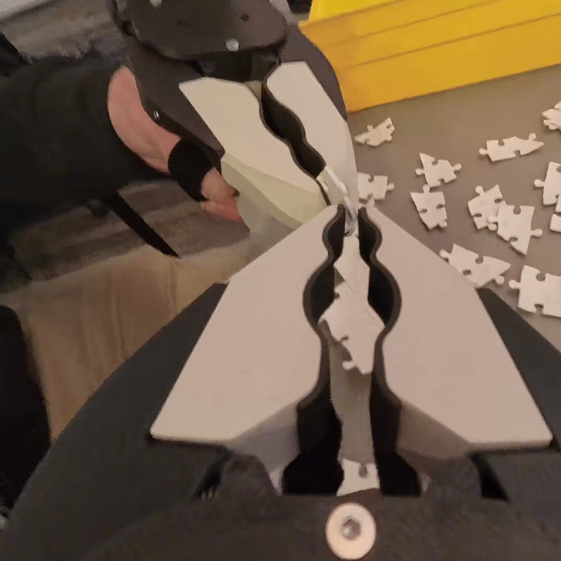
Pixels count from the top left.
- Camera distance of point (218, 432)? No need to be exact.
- 7 cm
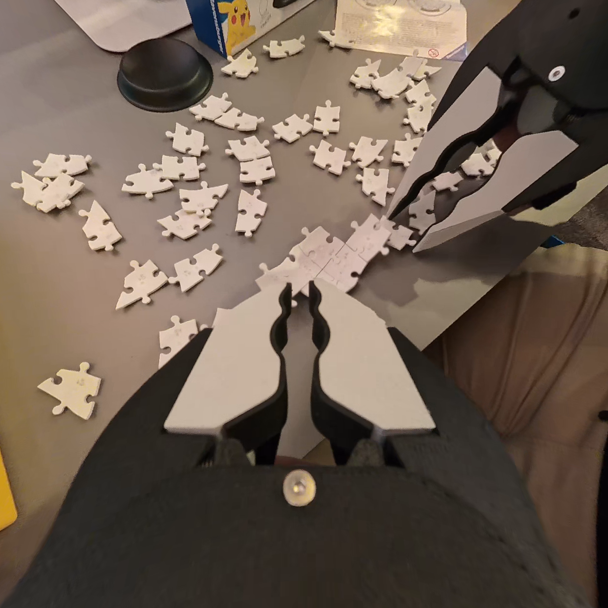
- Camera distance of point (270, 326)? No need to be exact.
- 9 cm
